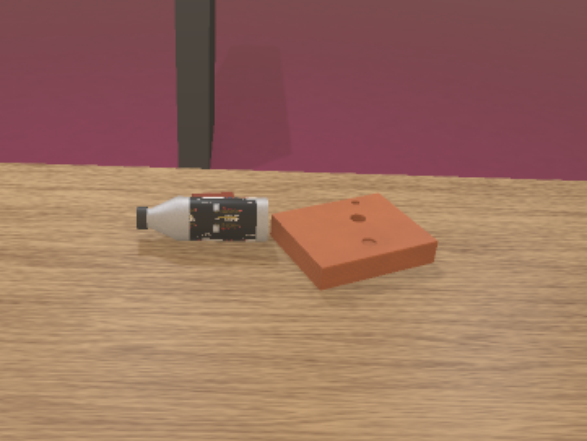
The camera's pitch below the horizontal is 30°.
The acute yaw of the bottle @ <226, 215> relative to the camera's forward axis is 83°.
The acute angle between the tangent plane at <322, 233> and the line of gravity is 90°.
